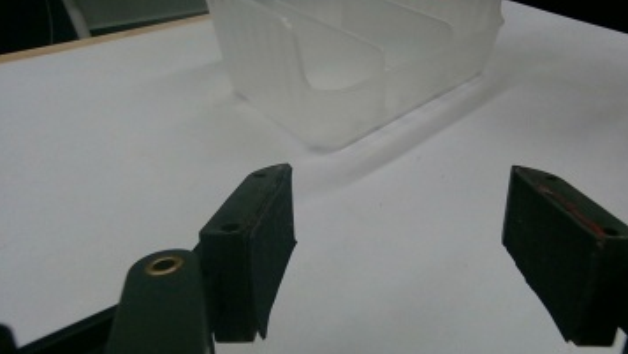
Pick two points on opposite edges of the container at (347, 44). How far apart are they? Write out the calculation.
Real size ≈ 23.2 cm
Opposite edges: (222, 53), (489, 53)
Size in the image = 489 - 222 = 267 px
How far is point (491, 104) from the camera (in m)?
0.331
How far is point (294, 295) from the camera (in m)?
0.185
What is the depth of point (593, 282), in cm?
6.9
